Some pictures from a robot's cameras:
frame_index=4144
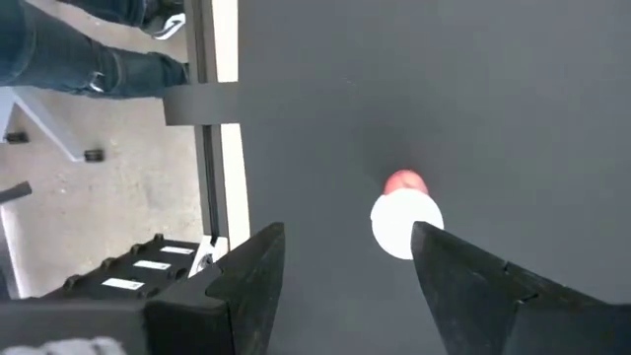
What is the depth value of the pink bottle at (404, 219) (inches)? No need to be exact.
5 inches
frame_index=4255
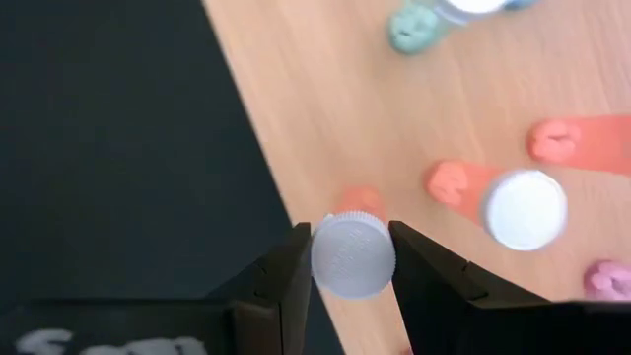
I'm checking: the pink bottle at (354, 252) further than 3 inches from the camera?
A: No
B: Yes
B
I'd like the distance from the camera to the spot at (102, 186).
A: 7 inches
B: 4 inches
A
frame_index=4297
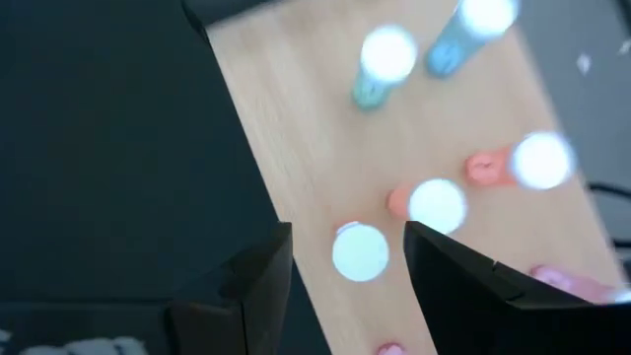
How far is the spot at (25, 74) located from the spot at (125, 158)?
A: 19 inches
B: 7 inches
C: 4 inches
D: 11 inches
C
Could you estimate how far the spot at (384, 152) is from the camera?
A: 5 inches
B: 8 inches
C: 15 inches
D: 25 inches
B
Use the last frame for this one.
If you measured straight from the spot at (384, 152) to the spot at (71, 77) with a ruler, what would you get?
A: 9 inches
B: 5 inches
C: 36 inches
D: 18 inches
A
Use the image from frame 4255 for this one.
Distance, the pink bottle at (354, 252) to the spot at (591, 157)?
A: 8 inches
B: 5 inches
B
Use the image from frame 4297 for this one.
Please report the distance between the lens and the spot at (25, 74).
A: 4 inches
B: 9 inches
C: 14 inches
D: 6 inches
B
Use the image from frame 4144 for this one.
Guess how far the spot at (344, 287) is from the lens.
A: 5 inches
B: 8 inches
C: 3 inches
B
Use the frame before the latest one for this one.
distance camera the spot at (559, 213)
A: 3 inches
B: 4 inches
B
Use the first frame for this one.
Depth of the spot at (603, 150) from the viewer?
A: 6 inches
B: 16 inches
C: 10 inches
A
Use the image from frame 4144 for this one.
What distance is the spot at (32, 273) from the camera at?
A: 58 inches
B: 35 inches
A
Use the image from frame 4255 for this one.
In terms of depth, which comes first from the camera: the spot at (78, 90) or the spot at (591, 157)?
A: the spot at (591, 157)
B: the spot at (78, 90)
A
